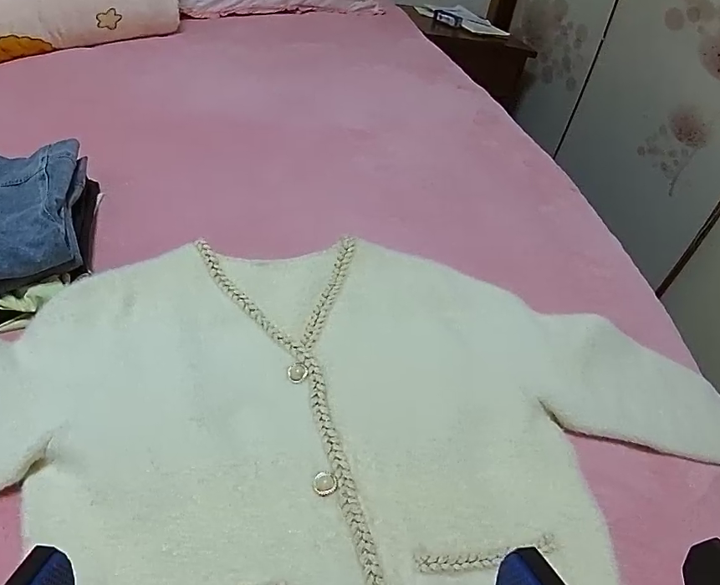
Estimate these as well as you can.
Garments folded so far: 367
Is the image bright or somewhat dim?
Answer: Somewhat dim.
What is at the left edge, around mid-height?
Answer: It is a stack of folded clothes with denim on top.
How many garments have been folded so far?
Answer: 367 garments.
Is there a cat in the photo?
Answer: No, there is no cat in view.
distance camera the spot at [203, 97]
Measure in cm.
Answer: 94.6 centimetres.
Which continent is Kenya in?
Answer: Kenya is in Africa.
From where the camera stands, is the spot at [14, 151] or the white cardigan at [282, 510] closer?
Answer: The white cardigan at [282, 510].
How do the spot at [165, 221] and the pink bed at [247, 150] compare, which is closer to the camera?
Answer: The spot at [165, 221].
